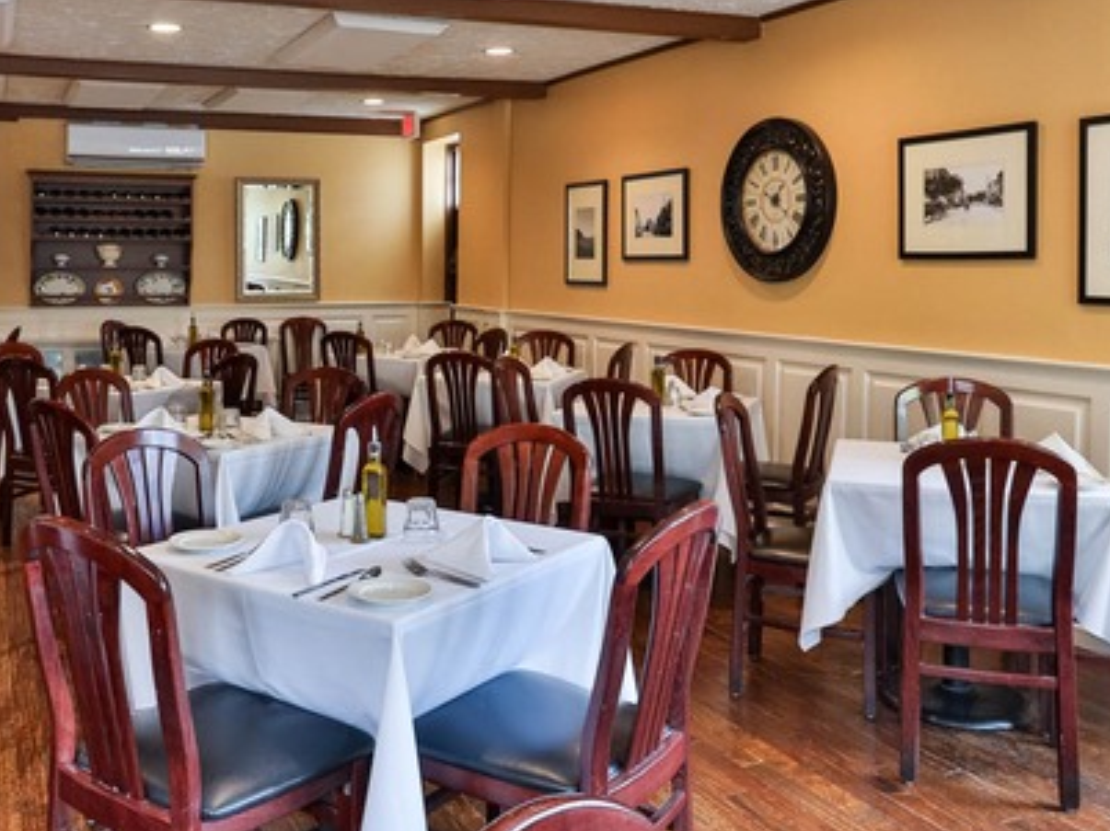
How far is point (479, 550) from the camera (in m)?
2.484
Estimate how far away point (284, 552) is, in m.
2.463
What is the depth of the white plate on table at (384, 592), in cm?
226.2
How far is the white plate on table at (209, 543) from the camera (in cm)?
266.3
